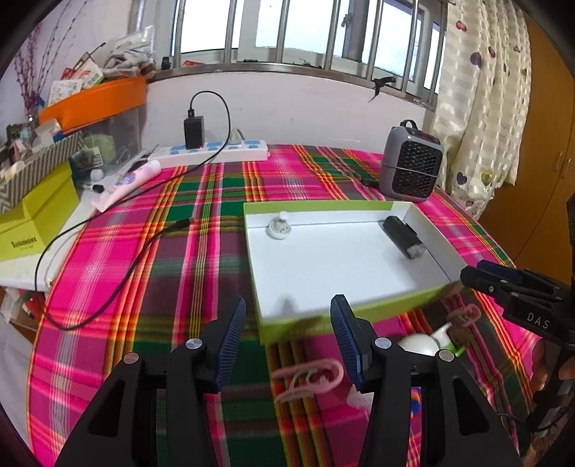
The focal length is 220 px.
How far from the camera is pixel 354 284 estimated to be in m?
0.21

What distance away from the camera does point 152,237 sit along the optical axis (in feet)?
0.73

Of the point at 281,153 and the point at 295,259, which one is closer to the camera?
the point at 295,259

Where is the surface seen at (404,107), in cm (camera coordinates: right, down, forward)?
(38.7, -45.6, 55.7)

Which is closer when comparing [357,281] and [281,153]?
[357,281]

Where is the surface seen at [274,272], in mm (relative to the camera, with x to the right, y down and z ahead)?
(-12, 27, 212)

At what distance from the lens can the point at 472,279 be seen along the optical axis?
142 mm

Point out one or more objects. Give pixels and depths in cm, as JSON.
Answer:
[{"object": "white bottle", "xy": [427, 341], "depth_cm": 13.8}, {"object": "black charger", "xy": [194, 133], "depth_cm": 37.3}, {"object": "grey heater", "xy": [409, 165], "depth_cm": 30.9}]

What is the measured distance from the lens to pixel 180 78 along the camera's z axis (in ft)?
1.34

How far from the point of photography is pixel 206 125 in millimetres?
514

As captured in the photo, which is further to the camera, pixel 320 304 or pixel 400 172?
pixel 400 172

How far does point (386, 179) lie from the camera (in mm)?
339

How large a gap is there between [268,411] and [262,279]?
11.8 cm

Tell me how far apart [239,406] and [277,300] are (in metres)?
0.10

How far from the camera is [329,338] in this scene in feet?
0.55

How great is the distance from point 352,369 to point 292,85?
2.081 ft

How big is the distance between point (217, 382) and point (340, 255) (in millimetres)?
199

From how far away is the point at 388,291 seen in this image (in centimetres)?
20.7
